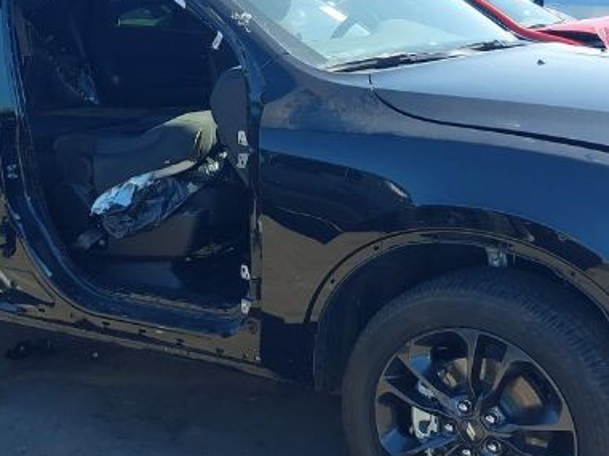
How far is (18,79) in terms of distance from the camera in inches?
151

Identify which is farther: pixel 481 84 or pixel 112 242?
pixel 112 242

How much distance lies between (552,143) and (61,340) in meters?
3.05

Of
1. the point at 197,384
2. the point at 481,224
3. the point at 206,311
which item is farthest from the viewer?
the point at 197,384

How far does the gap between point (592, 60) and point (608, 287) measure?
1.24m

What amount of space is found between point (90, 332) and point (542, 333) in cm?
179

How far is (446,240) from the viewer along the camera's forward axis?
2.97 meters

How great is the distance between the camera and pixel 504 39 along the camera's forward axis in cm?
414

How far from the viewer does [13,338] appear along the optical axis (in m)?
5.15

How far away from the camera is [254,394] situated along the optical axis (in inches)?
173

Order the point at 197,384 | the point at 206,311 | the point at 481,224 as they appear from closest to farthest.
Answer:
the point at 481,224, the point at 206,311, the point at 197,384

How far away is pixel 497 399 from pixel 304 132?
3.25ft

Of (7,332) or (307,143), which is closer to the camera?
(307,143)

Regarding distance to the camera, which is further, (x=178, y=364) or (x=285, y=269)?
(x=178, y=364)

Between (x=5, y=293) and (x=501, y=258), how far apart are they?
200cm

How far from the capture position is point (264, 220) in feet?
10.8

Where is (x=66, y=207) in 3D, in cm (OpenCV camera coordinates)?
(-97, -8, 418)

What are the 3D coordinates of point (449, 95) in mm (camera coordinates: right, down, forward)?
(433, -394, 3081)

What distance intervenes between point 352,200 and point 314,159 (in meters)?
0.19

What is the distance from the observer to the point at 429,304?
2994 mm

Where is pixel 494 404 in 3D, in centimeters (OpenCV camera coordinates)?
(55, 51, 296)

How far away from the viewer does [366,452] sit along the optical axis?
3.21 meters

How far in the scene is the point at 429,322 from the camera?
118 inches
